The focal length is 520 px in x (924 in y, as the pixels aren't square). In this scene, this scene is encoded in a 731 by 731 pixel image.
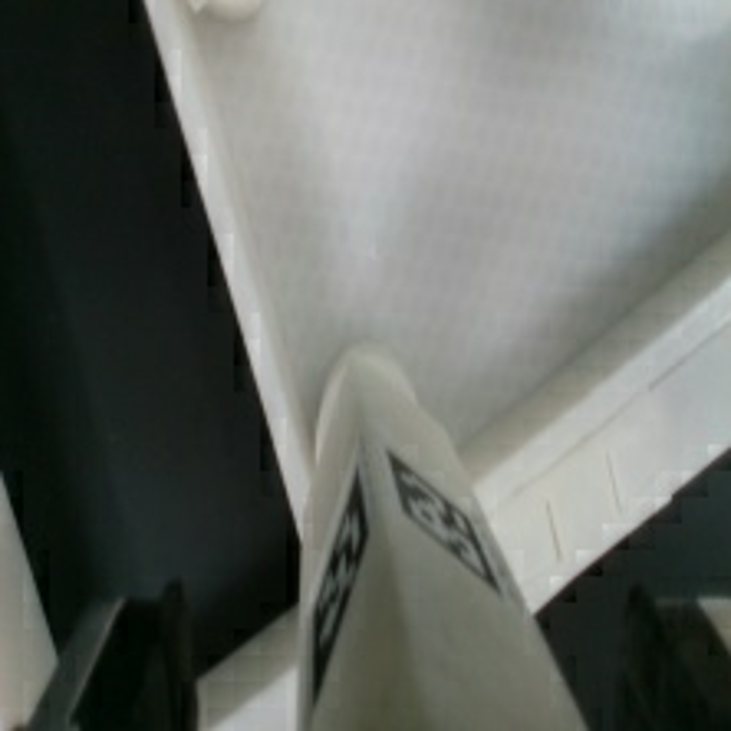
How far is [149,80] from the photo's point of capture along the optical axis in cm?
17.4

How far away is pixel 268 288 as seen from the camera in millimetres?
177

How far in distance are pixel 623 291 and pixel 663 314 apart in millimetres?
17

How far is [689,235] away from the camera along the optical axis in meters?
0.181

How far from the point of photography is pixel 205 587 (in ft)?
0.616

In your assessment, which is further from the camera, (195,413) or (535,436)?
(195,413)

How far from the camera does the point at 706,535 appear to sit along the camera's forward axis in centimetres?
19.3

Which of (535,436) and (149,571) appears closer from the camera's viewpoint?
(535,436)

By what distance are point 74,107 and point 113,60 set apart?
0.016 meters

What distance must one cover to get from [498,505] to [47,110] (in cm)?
16.3

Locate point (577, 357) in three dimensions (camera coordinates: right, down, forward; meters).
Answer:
(0.074, -0.002, 0.182)

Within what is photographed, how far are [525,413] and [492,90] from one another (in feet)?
0.204

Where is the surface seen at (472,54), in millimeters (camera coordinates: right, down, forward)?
(36, -59, 174)

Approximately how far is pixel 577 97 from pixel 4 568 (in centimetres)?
21.2

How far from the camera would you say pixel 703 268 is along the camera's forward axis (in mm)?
172

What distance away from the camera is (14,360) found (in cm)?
17.9

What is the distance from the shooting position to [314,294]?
17.9cm

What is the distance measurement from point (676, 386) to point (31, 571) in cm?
21.7

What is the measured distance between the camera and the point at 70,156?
0.574 feet

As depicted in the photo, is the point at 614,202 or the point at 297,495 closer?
the point at 297,495

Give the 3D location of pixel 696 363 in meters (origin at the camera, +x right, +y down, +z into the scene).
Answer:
(0.101, 0.000, 0.158)
